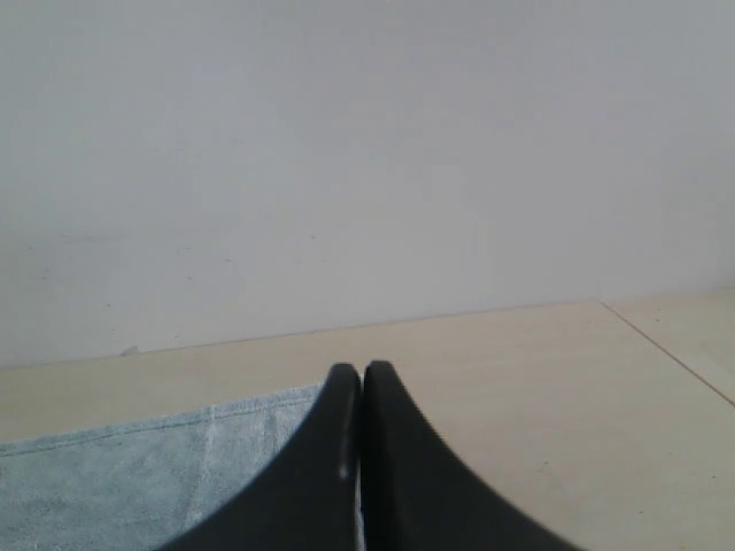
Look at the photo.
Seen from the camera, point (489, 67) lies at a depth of 23.8 inches.
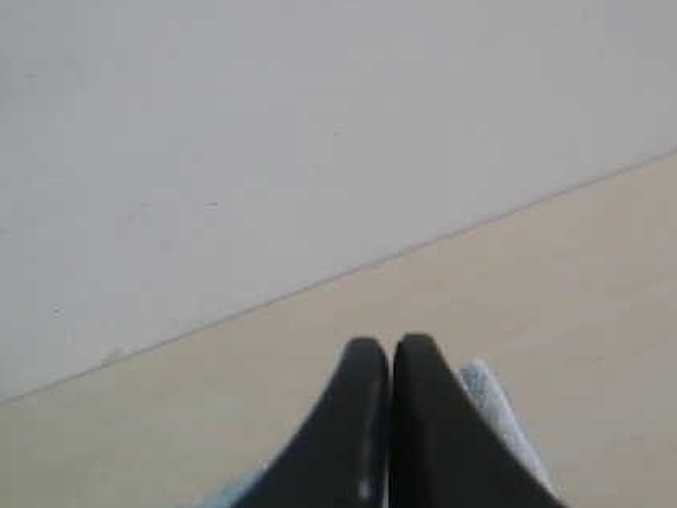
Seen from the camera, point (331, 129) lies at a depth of 21.4 inches.
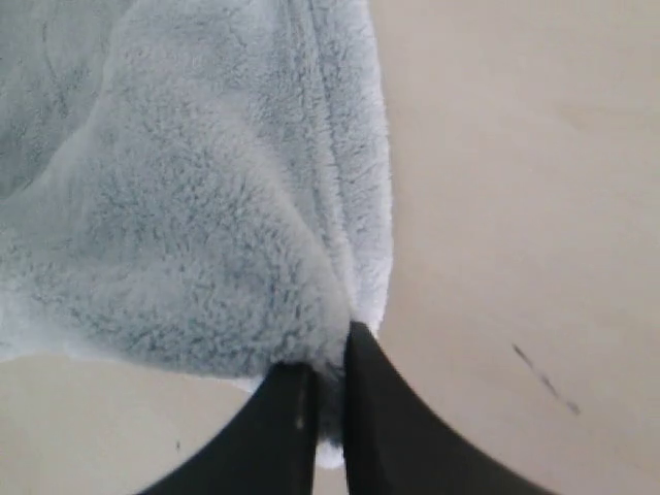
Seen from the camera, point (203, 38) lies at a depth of 6.3 inches.
